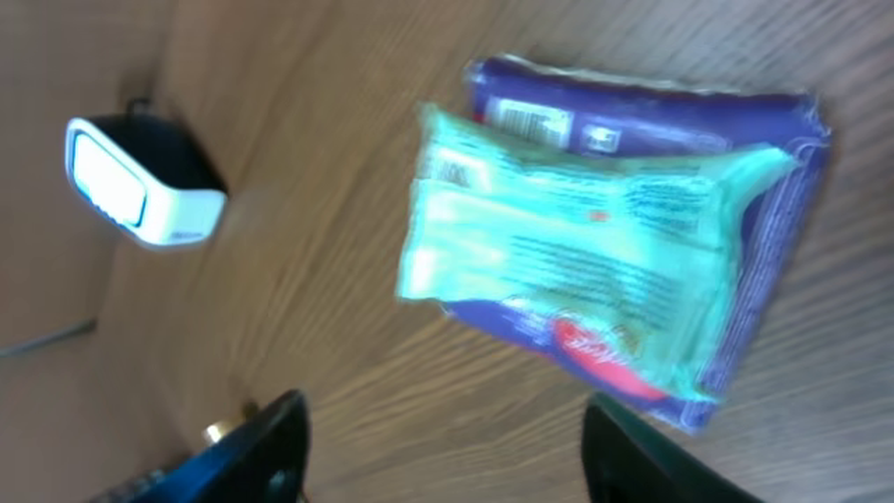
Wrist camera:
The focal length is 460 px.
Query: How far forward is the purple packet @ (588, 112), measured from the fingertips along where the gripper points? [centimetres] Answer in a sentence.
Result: For the fingertips to be even with the purple packet @ (588, 112), the arm must advance 12.0 cm.
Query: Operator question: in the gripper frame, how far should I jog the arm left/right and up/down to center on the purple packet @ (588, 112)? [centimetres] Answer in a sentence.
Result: In gripper coordinates, pointing the fingers straight at the purple packet @ (588, 112) calls for a shift of 5.9 cm to the right and 4.5 cm up.
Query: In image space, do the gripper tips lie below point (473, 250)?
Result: Yes.
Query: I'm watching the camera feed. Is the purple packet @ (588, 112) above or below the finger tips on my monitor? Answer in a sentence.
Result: In the image, the purple packet @ (588, 112) is above the finger tips.
